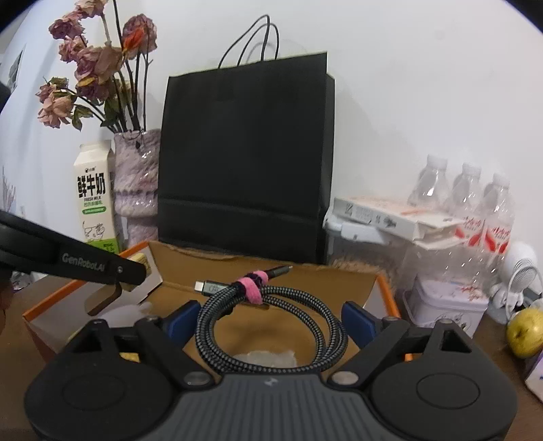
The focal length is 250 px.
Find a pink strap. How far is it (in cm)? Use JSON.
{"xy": [253, 294], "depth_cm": 15.2}
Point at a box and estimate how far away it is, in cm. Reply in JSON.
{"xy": [428, 228], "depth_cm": 21.0}
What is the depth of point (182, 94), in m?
0.30
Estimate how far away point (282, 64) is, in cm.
24.1
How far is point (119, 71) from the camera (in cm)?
26.6
